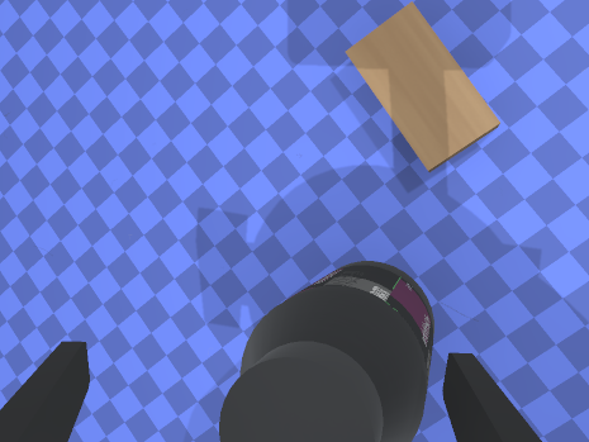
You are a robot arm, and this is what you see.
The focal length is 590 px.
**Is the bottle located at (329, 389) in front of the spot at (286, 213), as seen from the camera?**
yes

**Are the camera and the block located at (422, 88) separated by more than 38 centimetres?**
no

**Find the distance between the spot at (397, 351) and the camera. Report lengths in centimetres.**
13 centimetres

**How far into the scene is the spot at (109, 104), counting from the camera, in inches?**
9 inches

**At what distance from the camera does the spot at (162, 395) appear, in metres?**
0.23 metres

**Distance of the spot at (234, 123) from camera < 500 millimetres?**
yes

